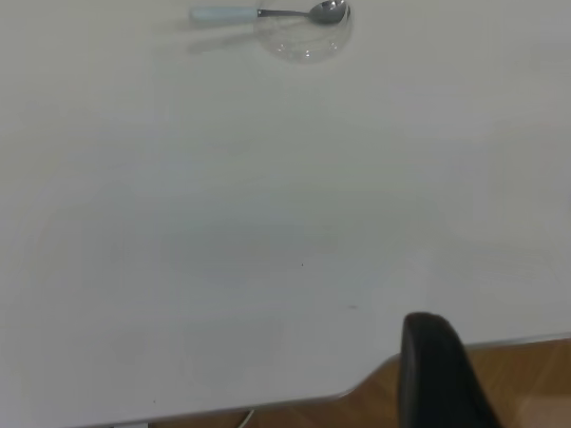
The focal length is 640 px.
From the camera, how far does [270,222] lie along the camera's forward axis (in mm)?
505

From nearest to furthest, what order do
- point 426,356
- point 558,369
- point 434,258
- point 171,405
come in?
point 426,356
point 171,405
point 434,258
point 558,369

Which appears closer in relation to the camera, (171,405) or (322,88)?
(171,405)

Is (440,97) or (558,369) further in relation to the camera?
(558,369)

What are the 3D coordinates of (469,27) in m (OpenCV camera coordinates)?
(0.165, -0.168, 0.588)

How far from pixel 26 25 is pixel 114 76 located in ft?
0.316

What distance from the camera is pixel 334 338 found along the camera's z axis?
0.470 meters

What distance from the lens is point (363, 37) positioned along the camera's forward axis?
0.579m

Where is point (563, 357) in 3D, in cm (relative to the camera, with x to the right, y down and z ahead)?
(56.8, 29.6, 134.7)

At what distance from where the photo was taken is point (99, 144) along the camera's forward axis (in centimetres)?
52.7

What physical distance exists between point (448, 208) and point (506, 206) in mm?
46

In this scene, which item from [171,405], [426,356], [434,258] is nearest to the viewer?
[426,356]

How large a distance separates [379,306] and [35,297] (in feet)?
0.829

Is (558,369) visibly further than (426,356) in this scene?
Yes

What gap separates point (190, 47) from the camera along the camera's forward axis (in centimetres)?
56.9

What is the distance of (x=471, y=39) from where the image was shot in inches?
22.94

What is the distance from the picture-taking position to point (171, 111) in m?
0.542

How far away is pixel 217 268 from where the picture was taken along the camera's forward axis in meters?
0.488

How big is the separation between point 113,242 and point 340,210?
0.583 feet

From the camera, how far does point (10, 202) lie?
0.504 m

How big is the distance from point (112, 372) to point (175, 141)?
0.190m

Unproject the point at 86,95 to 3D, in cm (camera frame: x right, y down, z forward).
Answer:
(-16.8, -10.0, 54.5)

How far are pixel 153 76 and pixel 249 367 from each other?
0.861 feet
